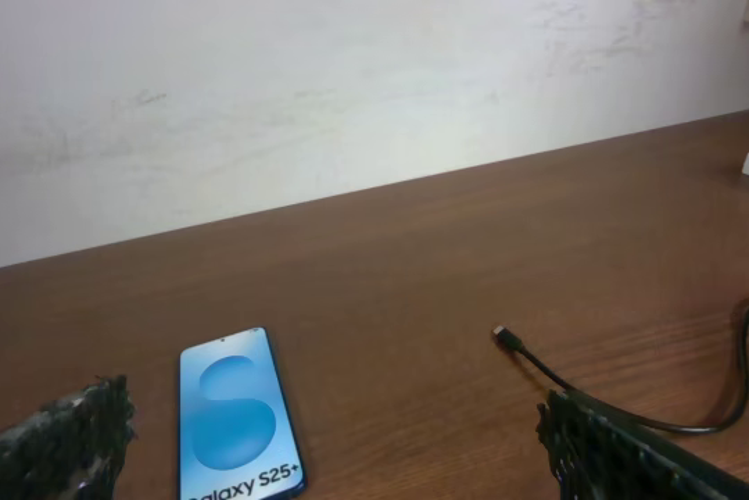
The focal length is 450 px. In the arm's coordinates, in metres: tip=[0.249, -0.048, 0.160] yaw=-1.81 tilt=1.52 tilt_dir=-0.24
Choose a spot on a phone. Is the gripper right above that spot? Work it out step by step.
Phone: at (240, 457)
Where the gripper would land: below the image
Offset right in the image ≈ -0.088 m
Offset up in the image ≈ 0.117 m
Image right, in the arm's axes = (cos(yaw), sin(yaw)) = (cos(-1.81), sin(-1.81)) = (-0.237, -0.972)
Image up, in the arm's axes = (-sin(yaw), cos(yaw)) = (0.972, -0.237)
Move = offset right * image right + offset up * image up = -0.088 * (-0.237, -0.972) + 0.117 * (0.972, -0.237) = (0.135, 0.058) m
Target = tip + move = (0.249, -0.048) + (0.135, 0.058) = (0.384, 0.010) m
Length of the move = sqrt(0.135^2 + 0.058^2) = 0.147 m
Lined up (within 0.02 m)? 0.147 >= 0.02, so no
